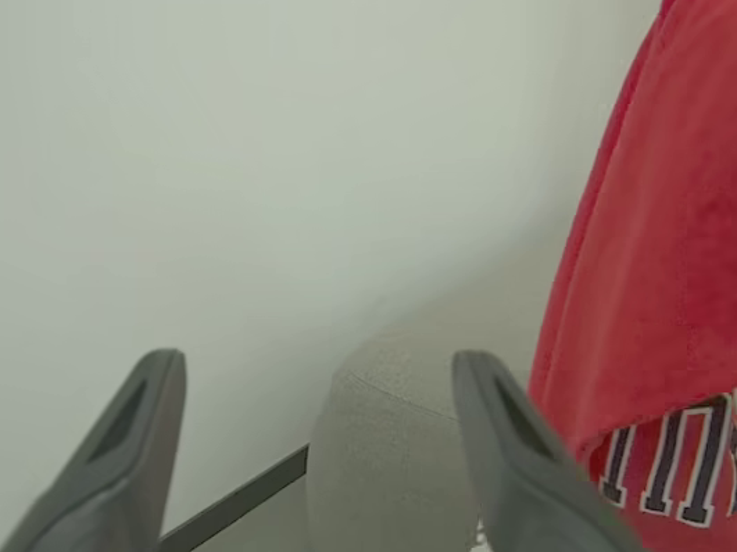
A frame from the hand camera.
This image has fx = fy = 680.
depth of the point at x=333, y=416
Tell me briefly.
Somewhere near 64 cm.
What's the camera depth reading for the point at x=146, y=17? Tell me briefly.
68 cm from the camera.
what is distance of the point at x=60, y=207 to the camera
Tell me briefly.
66 cm from the camera.
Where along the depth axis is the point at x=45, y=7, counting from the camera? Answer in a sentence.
I'd estimate 61 cm.
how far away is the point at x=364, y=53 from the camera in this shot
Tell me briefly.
About 92 cm.
